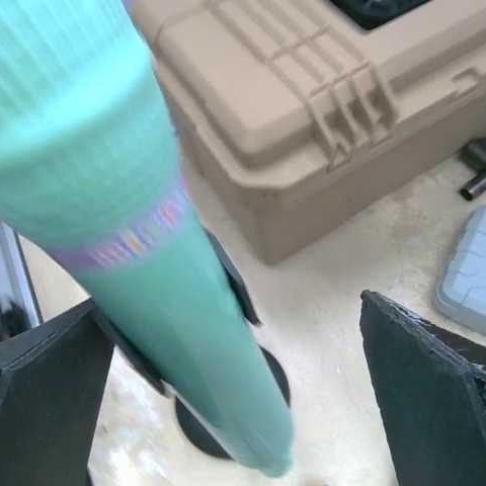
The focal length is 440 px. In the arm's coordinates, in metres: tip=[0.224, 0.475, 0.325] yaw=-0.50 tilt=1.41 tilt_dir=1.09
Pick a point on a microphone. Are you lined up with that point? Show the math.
Microphone: pixel (107, 201)
Going straight down, the gripper lands at: (235, 326)
Offset right in the picture ≈ -0.015 m
Offset up in the picture ≈ -0.008 m (measured parallel to the ground, though from here the point appears above the landing spot)
Picture right, in the arm's axes = (cos(yaw), sin(yaw)) = (cos(-0.50), sin(-0.50)) = (0.878, -0.479)
Picture up, in the arm's axes = (-sin(yaw), cos(yaw)) = (0.479, 0.878)
Move = offset right · picture right + offset up · picture up = -0.015 · (0.878, -0.479) + (-0.008) · (0.479, 0.878) = (-0.017, 0.000) m
Target = tip + move = (0.224, 0.475) + (-0.017, 0.000) = (0.207, 0.475) m
Distance to move = √((-0.017)² + 0.000²) = 0.017 m
Lined up (within 0.02 m)? 0.017 < 0.02, so yes
